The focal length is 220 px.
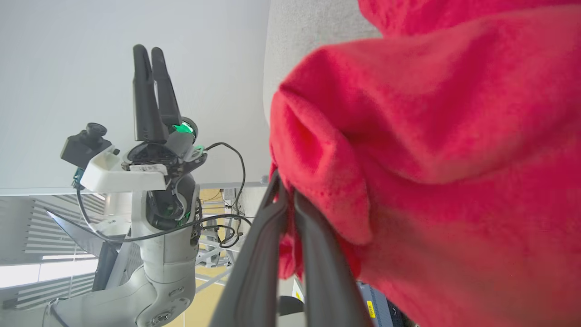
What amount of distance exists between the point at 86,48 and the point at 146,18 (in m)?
0.16

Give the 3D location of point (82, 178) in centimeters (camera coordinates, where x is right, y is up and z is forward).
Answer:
(-19.2, -1.7, 19.9)

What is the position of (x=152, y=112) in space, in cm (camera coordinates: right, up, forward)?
(-11.9, 4.2, 19.1)

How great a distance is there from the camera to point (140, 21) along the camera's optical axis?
1.705 ft

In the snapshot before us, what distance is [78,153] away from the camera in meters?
0.21

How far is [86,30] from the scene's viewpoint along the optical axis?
19.78 inches

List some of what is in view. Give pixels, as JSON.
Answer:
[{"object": "red garment", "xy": [430, 136]}]

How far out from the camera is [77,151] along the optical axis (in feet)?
0.70

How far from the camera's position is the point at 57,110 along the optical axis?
1.729 ft

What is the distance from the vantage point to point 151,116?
191 mm

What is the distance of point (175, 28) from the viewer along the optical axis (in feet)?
1.77

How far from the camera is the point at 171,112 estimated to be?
0.25 meters

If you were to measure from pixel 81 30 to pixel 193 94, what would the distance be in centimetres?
28.8
